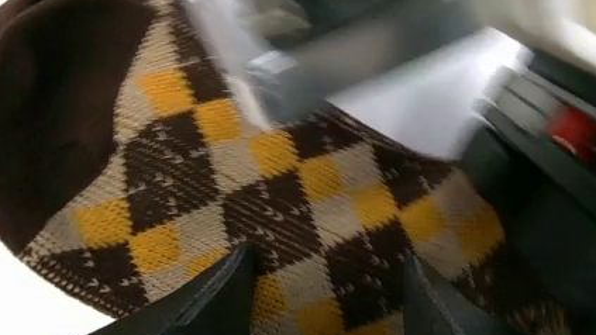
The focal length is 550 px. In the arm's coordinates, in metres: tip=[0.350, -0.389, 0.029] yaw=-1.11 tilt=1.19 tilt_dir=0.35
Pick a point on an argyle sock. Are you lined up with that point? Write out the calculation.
Argyle sock: at (300, 211)
Spot straight below the gripper: (322, 268)
Gap right in the picture ≈ -0.006 m
Gap up in the picture ≈ 0.015 m
Picture right, in the arm's axes = (cos(yaw), sin(yaw)) = (cos(-1.11), sin(-1.11)) = (0.445, -0.896)
Picture up, in the arm's axes = (-sin(yaw), cos(yaw)) = (0.896, 0.445)
Move = gap right × picture right + gap up × picture up = -0.006 × (0.445, -0.896) + 0.015 × (0.896, 0.445) = (0.011, 0.012) m
Goal = tip + move = (0.350, -0.389) + (0.011, 0.012) = (0.361, -0.377) m
Distance to move = √(0.011² + 0.012²) = 0.016 m
Lined up (within 0.02 m)? 0.016 < 0.02, so yes
